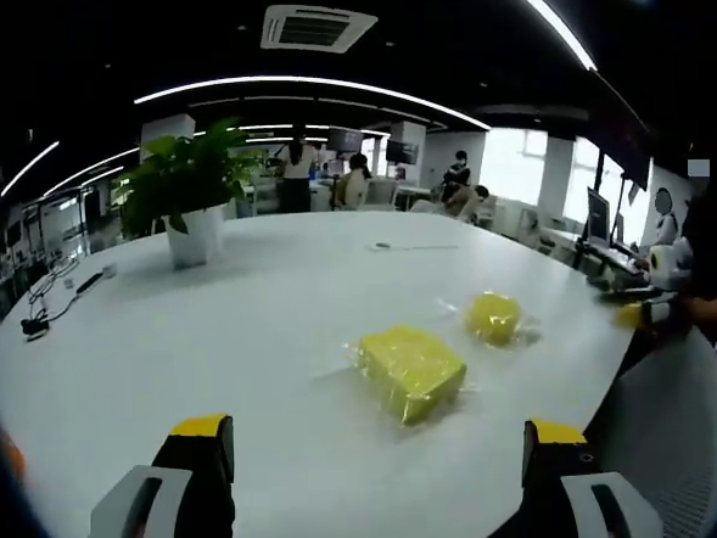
The vector from the round block seen at (x=496, y=315) to the rectangular block seen at (x=410, y=370) has a length of 181 millimeters.
In this image, the depth of the round block seen at (x=496, y=315) is roughly 311 millimeters.
distance from the worktop seen at (x=160, y=348) to the potted plant seen at (x=186, y=190) is roughly 334 millimeters
Straight-line distance, the spot at (x=399, y=341) to the spot at (x=454, y=323): 147 millimeters.
The potted plant seen at (x=186, y=190) lies at roughly 428 millimeters from the camera.
Relative to the camera, the spot at (x=570, y=227) sits at a depth of 3131 millimeters.
